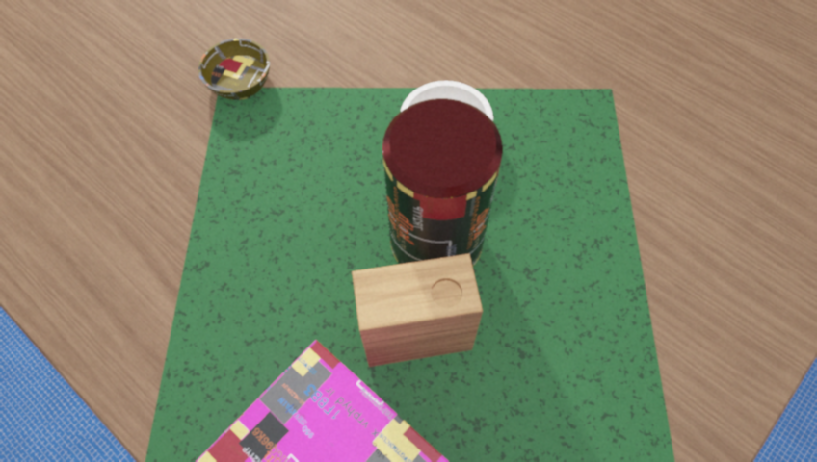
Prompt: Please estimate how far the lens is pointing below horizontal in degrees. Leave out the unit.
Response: 63

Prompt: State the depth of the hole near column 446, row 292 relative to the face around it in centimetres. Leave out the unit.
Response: 0.4

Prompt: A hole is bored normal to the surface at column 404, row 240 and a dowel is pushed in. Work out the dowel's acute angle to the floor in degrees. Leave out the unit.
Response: 0

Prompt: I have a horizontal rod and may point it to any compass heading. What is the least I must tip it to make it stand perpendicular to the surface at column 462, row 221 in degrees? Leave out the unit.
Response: 0

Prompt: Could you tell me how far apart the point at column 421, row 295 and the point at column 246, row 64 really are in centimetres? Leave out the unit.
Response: 28.2

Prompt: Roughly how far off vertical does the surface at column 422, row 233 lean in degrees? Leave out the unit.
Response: 0

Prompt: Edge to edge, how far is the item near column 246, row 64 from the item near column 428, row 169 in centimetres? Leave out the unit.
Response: 15.8

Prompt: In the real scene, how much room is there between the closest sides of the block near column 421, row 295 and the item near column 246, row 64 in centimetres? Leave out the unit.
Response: 20.4

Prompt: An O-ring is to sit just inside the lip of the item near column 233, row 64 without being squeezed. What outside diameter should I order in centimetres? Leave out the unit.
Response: 5.3

